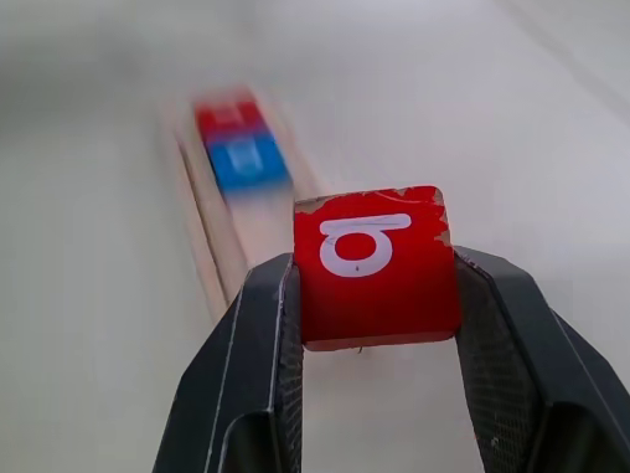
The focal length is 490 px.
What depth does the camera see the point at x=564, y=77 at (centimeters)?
~30.1 cm.

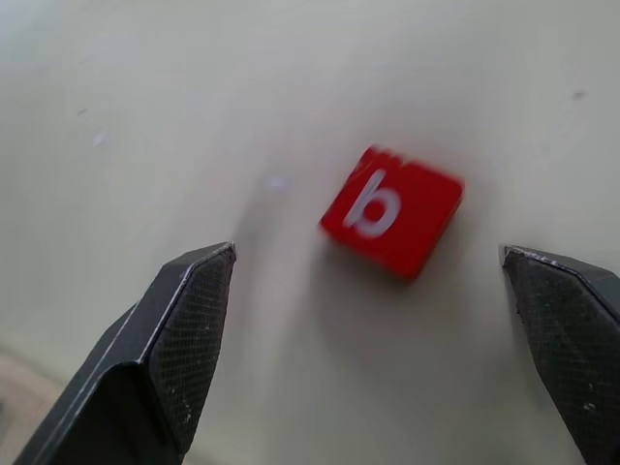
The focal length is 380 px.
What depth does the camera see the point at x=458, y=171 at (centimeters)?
~10.9 cm.

